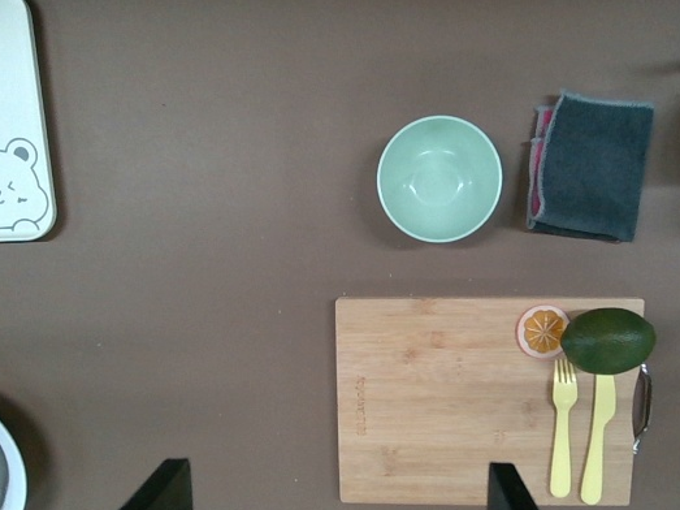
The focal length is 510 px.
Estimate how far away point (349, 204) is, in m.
0.547
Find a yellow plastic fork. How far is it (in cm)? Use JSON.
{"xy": [563, 370], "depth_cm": 53.8}
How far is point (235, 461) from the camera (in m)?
0.593
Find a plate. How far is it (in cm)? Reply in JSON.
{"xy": [8, 478], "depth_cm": 58.7}
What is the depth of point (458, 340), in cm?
54.6
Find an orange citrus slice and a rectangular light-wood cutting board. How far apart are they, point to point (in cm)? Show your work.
Orange citrus slice: pixel (540, 328), depth ≈ 53.5 cm
Rectangular light-wood cutting board: pixel (442, 398), depth ≈ 55.6 cm
Offset in the image plane ≈ 12.8 cm
Depth offset = 55.6 − 53.5 = 2.1 cm
Straight-line distance = √(offset in the image plane² + depth offset²) = √(12.8² + 2.1²) = 13.0 cm
